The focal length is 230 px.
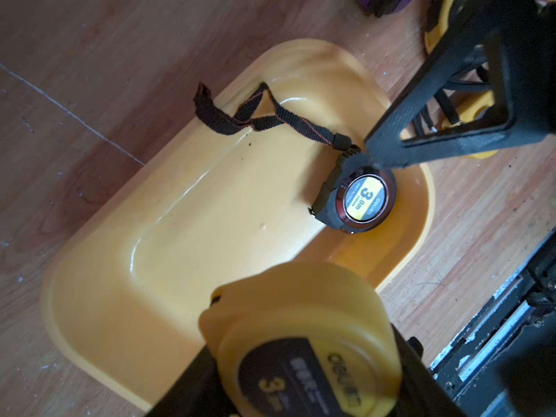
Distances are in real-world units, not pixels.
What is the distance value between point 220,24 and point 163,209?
0.15 meters

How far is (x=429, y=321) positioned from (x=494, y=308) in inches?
3.67

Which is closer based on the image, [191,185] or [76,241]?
[76,241]

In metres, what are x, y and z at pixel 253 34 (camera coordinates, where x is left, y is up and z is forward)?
(0.020, 0.133, 0.192)

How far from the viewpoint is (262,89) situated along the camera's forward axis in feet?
0.48

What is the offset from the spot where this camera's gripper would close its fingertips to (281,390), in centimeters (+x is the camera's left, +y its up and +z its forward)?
(0.9, 0.2, -3.1)

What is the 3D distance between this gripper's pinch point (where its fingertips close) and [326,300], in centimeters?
4.6

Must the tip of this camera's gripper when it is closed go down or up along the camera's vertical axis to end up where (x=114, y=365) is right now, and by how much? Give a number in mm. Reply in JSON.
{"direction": "down", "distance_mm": 48}

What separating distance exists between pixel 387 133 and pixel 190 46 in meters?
0.17

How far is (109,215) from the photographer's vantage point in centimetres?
14.8

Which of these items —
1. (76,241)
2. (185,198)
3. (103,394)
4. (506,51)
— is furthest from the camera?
(103,394)

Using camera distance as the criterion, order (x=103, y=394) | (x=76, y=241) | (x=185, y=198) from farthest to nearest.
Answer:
(x=103, y=394), (x=185, y=198), (x=76, y=241)

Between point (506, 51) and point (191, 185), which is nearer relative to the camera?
point (506, 51)

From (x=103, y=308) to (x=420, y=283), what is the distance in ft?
0.96

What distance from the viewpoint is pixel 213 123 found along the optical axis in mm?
131

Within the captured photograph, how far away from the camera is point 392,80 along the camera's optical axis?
20.8 cm

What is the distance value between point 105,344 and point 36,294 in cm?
9.1

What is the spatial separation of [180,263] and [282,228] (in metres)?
0.09

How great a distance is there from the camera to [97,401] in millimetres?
232

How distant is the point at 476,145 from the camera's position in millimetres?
100

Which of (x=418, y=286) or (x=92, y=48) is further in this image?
(x=418, y=286)

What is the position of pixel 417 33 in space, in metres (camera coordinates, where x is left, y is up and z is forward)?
(-0.131, 0.155, 0.203)

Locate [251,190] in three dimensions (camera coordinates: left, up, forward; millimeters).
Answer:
(23, 15, 211)

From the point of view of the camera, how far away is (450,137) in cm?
10.0

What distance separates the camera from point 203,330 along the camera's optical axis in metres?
0.07

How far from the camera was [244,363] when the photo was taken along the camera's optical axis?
0.06m

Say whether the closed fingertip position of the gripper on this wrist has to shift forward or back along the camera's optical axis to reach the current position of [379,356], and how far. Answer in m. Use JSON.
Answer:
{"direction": "back", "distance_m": 0.039}
